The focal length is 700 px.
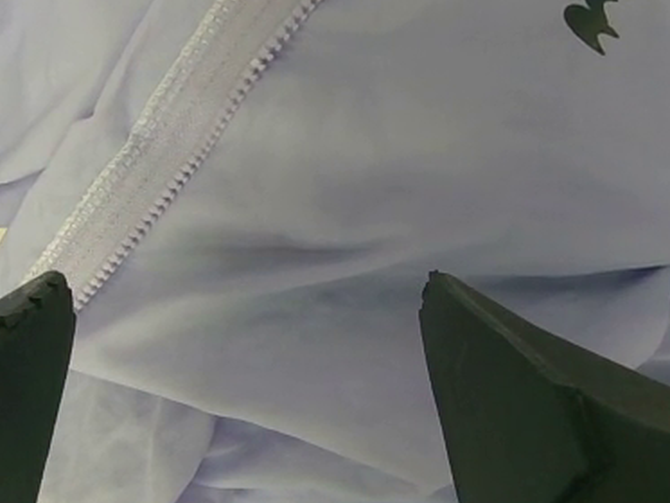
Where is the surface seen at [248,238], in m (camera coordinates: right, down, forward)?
(-0.025, -0.004, 0.204)

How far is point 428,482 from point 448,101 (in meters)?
0.102

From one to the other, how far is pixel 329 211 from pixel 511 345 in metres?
0.099

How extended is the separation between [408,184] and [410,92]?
2.6 centimetres

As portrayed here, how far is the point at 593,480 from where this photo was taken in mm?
82

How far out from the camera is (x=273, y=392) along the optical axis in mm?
188

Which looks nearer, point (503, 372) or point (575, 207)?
point (503, 372)

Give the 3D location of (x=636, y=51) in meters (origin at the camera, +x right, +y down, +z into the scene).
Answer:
(0.082, -0.055, 0.197)

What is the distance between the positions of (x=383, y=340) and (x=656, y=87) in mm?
102

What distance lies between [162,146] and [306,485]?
106mm

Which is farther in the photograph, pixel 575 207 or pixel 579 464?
pixel 575 207

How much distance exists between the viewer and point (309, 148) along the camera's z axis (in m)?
0.198

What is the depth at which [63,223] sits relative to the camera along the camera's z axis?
0.688 feet

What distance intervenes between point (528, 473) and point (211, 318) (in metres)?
0.117

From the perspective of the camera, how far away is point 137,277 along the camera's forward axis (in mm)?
211

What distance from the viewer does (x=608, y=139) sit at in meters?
0.201

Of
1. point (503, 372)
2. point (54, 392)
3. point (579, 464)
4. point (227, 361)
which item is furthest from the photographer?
point (227, 361)

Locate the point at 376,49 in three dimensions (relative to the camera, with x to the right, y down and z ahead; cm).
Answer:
(1.2, -5.8, 19.8)

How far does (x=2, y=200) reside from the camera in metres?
0.239

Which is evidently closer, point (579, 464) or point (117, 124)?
point (579, 464)

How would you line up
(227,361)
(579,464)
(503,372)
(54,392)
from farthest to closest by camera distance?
(227,361) → (54,392) → (503,372) → (579,464)

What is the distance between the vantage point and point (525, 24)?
0.198 m

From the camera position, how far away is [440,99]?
20.0 cm
